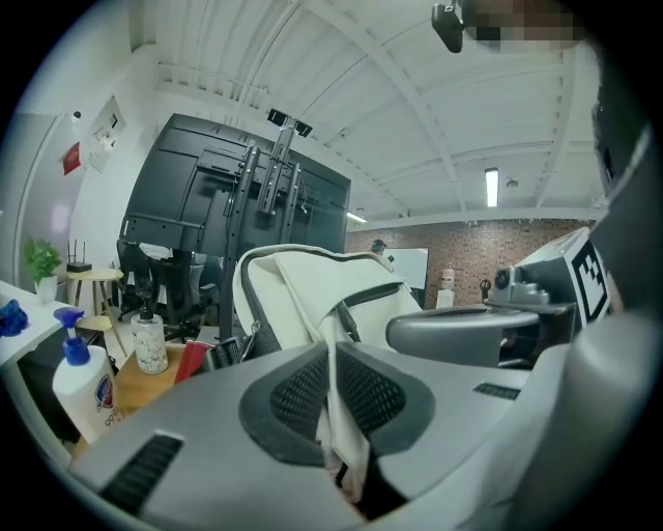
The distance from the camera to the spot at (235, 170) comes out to 0.56 meters.
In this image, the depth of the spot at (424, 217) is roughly 3.76 meters.
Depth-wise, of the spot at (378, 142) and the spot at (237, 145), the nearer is the spot at (237, 145).
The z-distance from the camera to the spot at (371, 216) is 4.99 meters.
